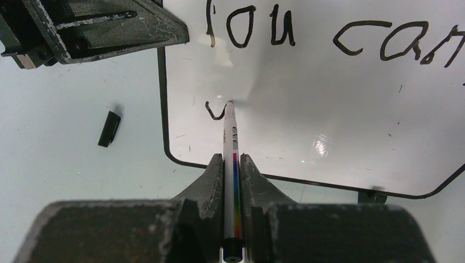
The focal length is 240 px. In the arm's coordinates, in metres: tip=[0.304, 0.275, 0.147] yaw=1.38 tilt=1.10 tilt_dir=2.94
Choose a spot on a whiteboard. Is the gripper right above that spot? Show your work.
Whiteboard: pixel (351, 116)
Spot straight below the gripper: (233, 159)
Offset right in the image ≈ 0.100 m
Offset up in the image ≈ 0.041 m
Image right, in the arm's axes = (cos(yaw), sin(yaw)) = (cos(1.38), sin(1.38)) = (0.190, 0.982)
Image up, in the arm's axes = (-sin(yaw), cos(yaw)) = (-0.982, 0.190)
Move = offset right × image right + offset up × image up = 0.100 × (0.190, 0.982) + 0.041 × (-0.982, 0.190) = (-0.021, 0.106) m
Target = tip + move = (0.304, 0.275) + (-0.021, 0.106) = (0.283, 0.381) m
Distance to move = √((-0.021)² + 0.106²) = 0.108 m
Lined up (within 0.02 m)? 0.108 ≥ 0.02, so no
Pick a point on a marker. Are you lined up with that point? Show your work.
Marker: pixel (233, 241)
Spot straight below the gripper: (233, 159)
Offset right in the image ≈ -0.001 m
Offset up in the image ≈ -0.037 m
Image right, in the arm's axes = (cos(yaw), sin(yaw)) = (cos(1.38), sin(1.38)) = (0.190, 0.982)
Image up, in the arm's axes = (-sin(yaw), cos(yaw)) = (-0.982, 0.190)
Move = offset right × image right + offset up × image up = -0.001 × (0.190, 0.982) + (-0.037) × (-0.982, 0.190) = (0.036, -0.008) m
Target = tip + move = (0.304, 0.275) + (0.036, -0.008) = (0.340, 0.267) m
Distance to move = √(0.036² + (-0.008)²) = 0.037 m
Lined up (within 0.02 m)? 0.037 ≥ 0.02, so no
